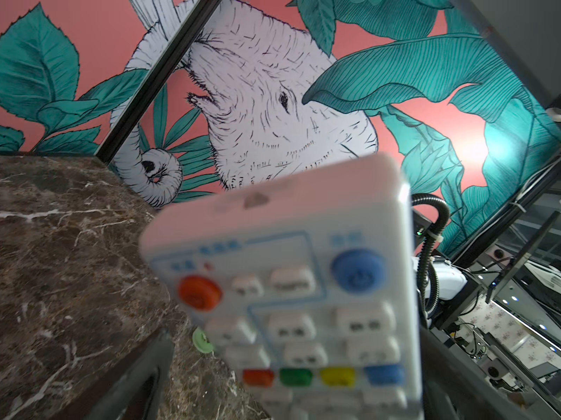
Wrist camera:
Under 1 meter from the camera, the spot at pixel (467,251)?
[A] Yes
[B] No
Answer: A
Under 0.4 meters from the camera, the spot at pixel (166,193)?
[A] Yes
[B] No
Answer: B
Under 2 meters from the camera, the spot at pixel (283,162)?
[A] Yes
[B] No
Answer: A
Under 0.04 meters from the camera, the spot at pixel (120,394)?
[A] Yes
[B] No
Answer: B
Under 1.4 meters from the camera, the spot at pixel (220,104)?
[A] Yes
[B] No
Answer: A
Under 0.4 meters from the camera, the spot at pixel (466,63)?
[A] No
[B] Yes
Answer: A
